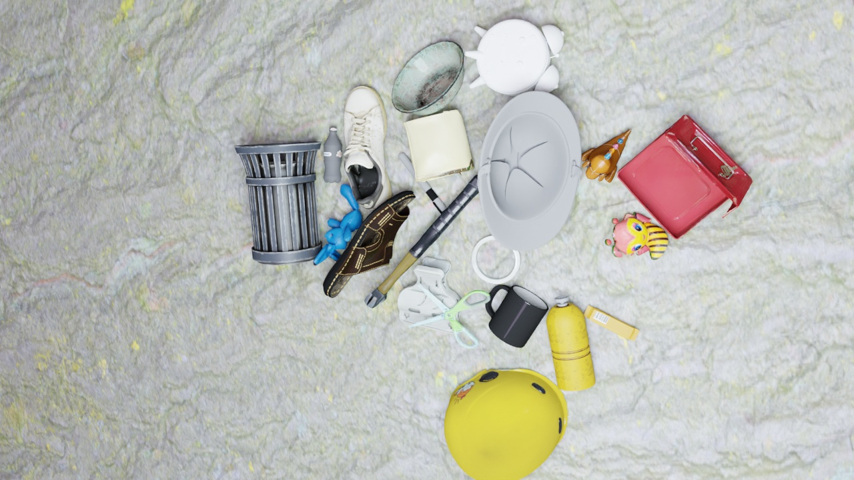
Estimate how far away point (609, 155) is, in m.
0.998
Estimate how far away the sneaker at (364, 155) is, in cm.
116.6
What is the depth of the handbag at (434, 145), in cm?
113.4
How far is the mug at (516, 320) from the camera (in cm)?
113.9
